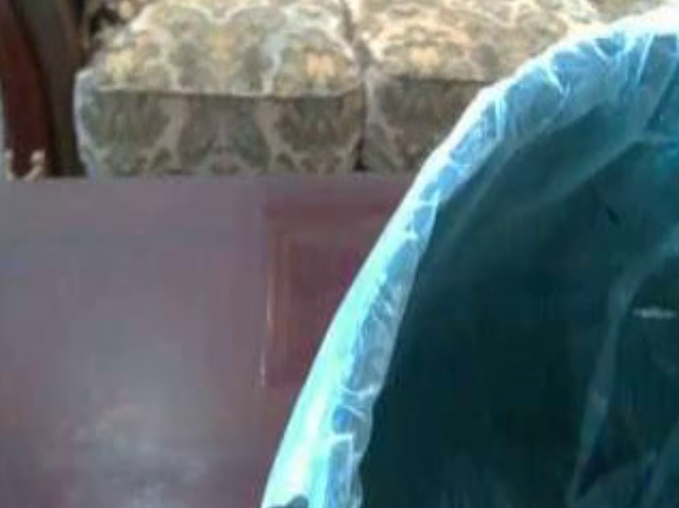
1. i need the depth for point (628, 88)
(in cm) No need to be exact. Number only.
23
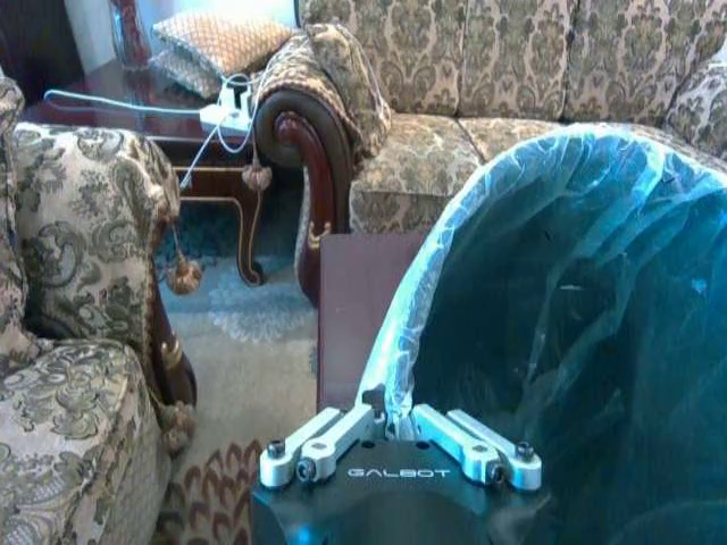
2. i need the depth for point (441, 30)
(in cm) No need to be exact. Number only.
163
